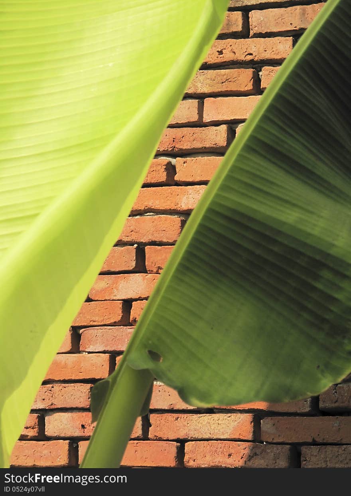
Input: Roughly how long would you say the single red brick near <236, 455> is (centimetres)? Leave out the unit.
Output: 20.3
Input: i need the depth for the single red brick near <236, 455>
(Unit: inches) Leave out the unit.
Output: 56.2
